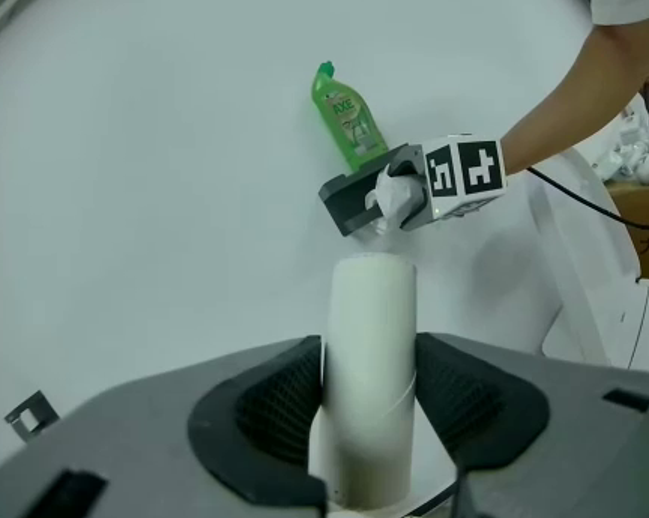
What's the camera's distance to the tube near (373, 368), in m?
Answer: 0.087 m.
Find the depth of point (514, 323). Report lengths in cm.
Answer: 51.0 cm.
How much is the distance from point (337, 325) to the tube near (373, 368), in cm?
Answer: 2.4 cm.
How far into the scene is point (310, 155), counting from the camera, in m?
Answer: 0.413 m.
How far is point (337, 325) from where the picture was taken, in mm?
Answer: 100 mm.
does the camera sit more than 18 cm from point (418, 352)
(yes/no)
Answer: No.
